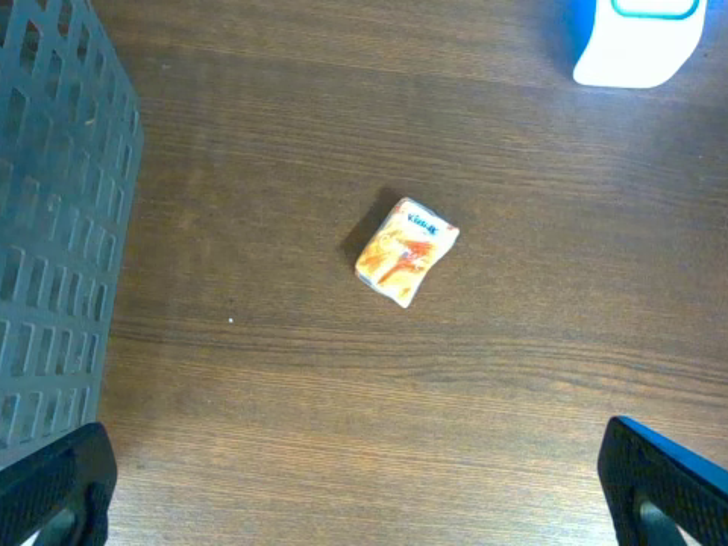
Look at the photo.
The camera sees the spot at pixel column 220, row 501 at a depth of 14.9 in.
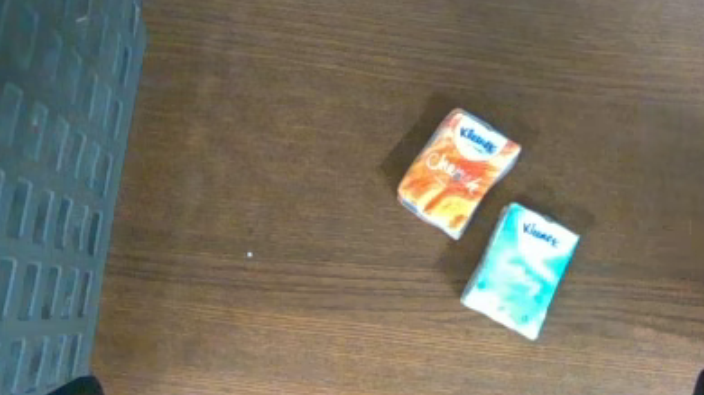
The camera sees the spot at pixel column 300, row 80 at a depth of 17.3 in.
